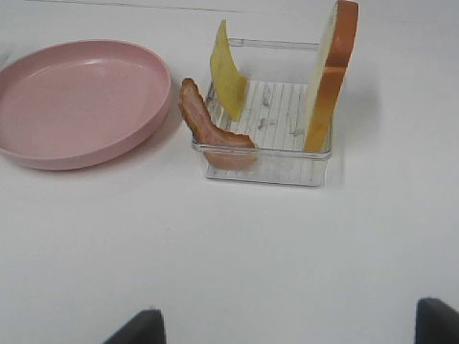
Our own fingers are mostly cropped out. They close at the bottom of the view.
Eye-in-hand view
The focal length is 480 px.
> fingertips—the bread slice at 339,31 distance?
Something like 34.9 cm.
